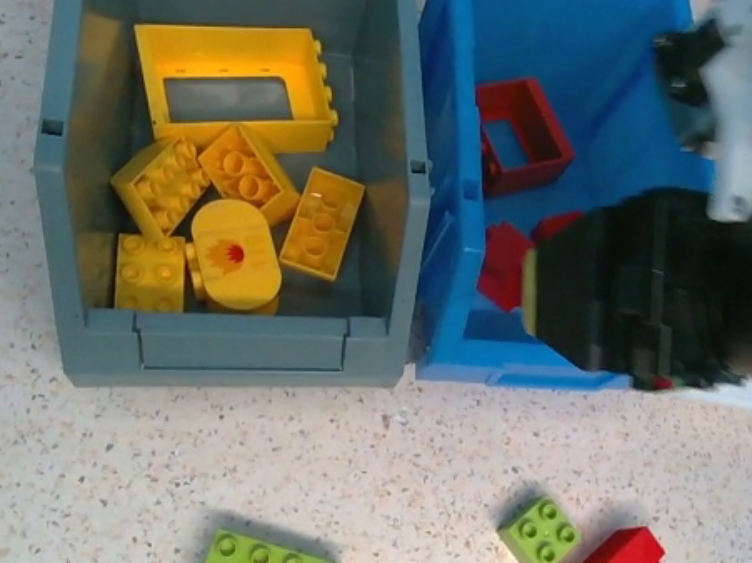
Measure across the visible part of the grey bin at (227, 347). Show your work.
Actual span ~ 15.1 cm
Edges: (35, 176), (427, 176)
Span in pixels = 427 - 35 = 392 px
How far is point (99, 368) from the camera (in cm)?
28.6
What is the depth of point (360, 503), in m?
0.349
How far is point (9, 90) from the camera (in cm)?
35.6
